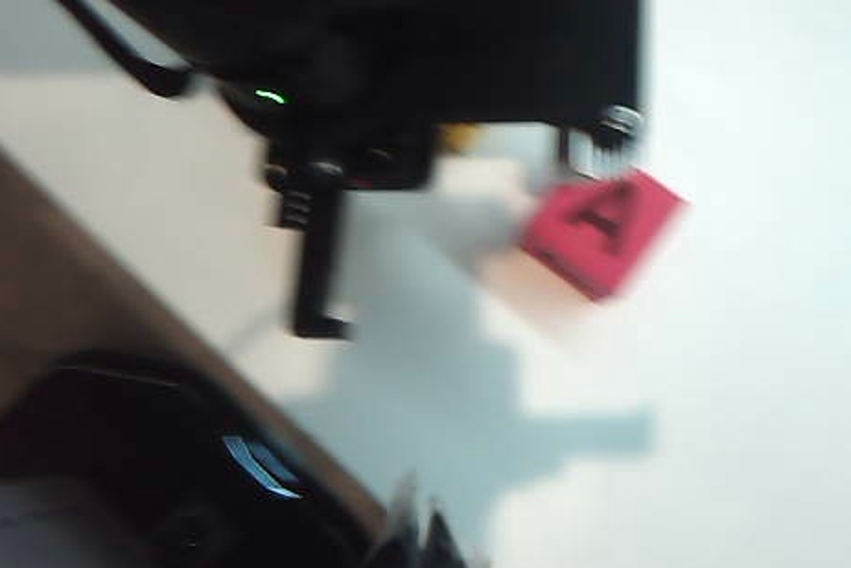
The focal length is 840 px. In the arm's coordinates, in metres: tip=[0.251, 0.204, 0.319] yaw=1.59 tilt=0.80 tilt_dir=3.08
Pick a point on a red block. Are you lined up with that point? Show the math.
Red block: at (594, 229)
Spot straight below the gripper: (434, 441)
Gap right in the picture ≈ 0.064 m
Gap up in the picture ≈ 0.088 m
Picture right, in the arm's axes = (cos(yaw), sin(yaw)) = (cos(1.59), sin(1.59)) = (-0.019, 1.000)
Picture up, in the arm's axes = (-sin(yaw), cos(yaw)) = (-1.000, -0.019)
Move = gap right · picture right + gap up · picture up = 0.064 · (-0.019, 1.000) + 0.088 · (-1.000, -0.019) = (-0.089, 0.062) m
Goal = tip + move = (0.251, 0.204) + (-0.089, 0.062) = (0.162, 0.266) m
Distance to move = √((-0.089)² + 0.062²) = 0.108 m
Lined up (within 0.02 m)? 0.108 ≥ 0.02, so no
